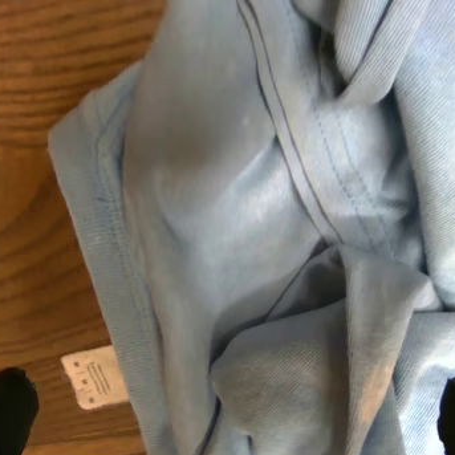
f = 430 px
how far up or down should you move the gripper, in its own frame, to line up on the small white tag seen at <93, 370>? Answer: down: 55 mm
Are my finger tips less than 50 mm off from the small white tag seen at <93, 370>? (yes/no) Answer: no
